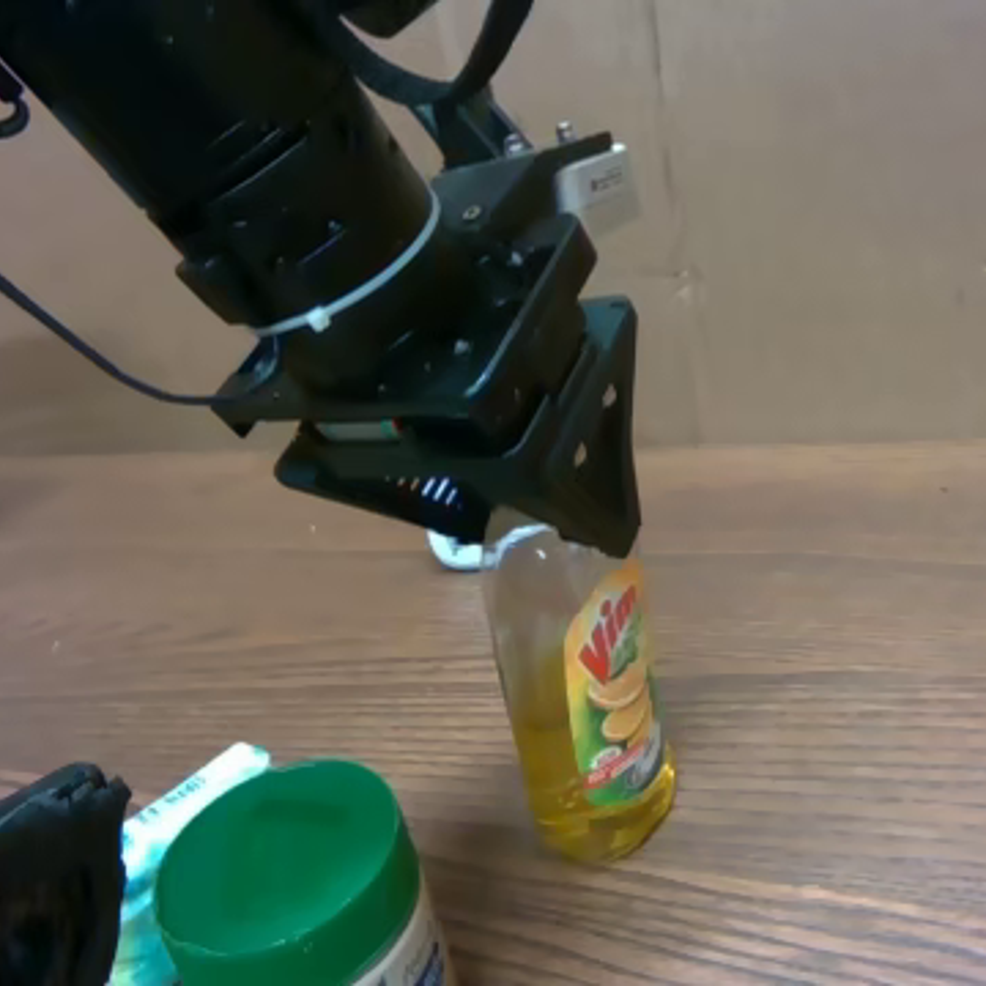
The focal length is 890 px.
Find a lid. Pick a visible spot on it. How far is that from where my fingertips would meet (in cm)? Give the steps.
Where the fingertips would meet: at (590, 815), depth ≈ 9.5 cm
Lid: at (286, 886), depth ≈ 22.5 cm
Ahead = object depth - fingertip depth = 22.5 - 9.5 = 13.0 cm
Right of the fingertips ≈ -7.8 cm
Down from the fingertips ≈ 6.6 cm
Distance = √(ahead² + right² + down²) = √(13.0² + (-7.8)² + 6.6²) = 16.5 cm
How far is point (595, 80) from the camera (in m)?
0.562
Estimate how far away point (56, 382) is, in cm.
88.3
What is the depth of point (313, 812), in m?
0.247
